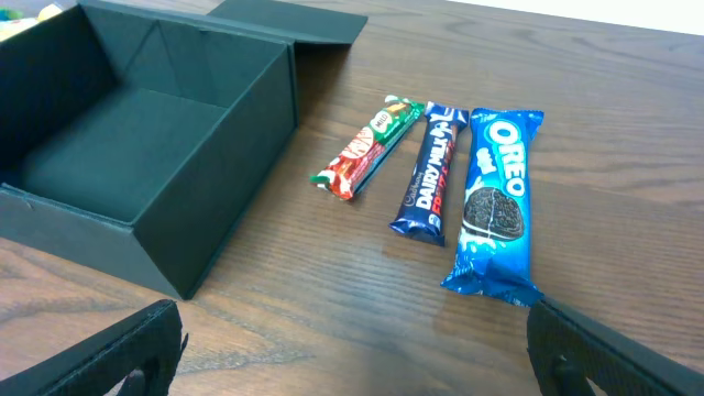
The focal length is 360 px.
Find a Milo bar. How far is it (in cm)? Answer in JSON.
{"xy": [345, 175], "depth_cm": 26.0}
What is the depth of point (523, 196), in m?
0.232
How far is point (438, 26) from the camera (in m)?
0.463
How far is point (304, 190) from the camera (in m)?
0.280
